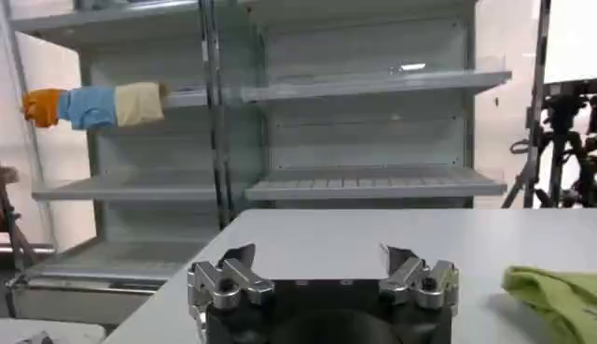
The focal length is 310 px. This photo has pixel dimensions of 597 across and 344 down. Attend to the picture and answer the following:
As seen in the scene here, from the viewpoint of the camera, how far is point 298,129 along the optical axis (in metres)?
1.44

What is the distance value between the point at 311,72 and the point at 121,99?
2.601ft

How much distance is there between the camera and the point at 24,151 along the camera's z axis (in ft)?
6.21

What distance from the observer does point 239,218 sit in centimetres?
64.5

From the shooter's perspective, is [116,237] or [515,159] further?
[116,237]

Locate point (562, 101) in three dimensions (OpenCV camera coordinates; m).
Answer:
(0.911, -0.257, 1.056)

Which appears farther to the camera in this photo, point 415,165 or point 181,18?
point 415,165

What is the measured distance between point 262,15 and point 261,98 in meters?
0.41

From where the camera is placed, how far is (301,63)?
55.70 inches

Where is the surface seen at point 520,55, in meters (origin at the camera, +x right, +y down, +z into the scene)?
(0.961, -0.522, 1.329)

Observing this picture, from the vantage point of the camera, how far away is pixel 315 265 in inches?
16.86

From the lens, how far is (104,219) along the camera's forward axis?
5.390 ft

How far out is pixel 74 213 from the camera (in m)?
1.85

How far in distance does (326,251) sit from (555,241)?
0.34 meters

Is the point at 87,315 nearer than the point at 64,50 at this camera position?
Yes

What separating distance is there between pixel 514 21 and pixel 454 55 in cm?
28.8

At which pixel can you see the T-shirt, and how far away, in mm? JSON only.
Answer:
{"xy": [554, 295], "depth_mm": 272}

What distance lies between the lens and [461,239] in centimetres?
48.0
